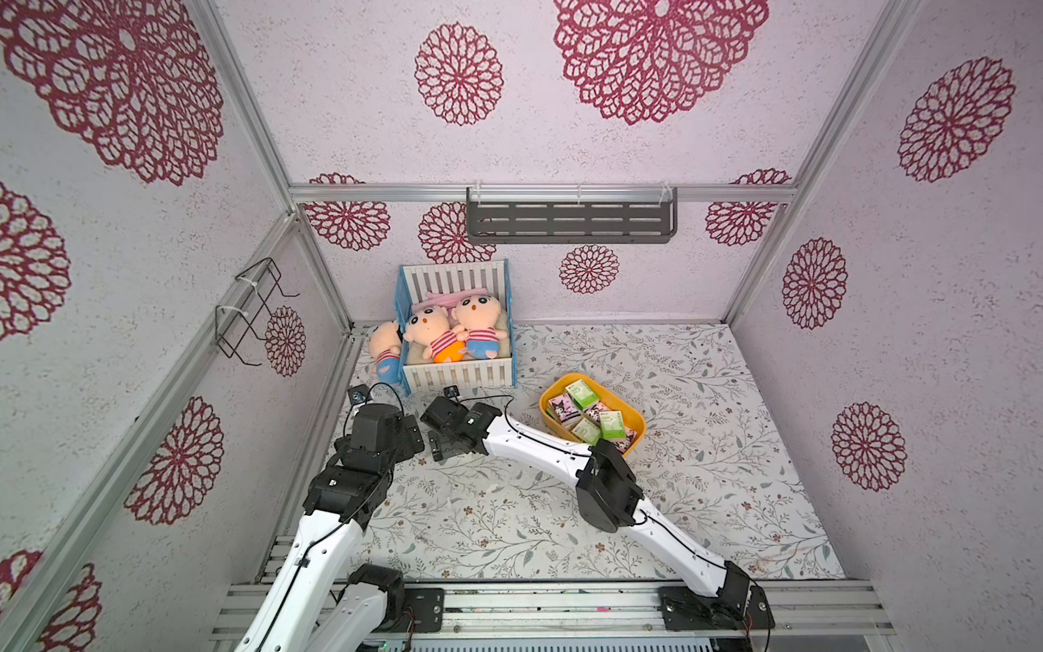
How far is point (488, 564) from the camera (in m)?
0.81
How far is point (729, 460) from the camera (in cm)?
95.9
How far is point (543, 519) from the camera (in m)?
0.87
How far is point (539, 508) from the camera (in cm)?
88.2
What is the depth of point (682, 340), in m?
1.20
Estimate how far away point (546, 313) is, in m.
1.28
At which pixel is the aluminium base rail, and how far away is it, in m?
(475, 610), 0.770 m
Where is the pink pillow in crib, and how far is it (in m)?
(447, 301), 1.153 m
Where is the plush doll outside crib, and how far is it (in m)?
(384, 343), 1.083 m
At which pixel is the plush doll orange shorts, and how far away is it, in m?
(445, 342), 1.047 m
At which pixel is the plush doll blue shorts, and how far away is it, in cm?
(477, 317), 105.0 cm
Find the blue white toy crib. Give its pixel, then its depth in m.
(416, 279), 1.113 m
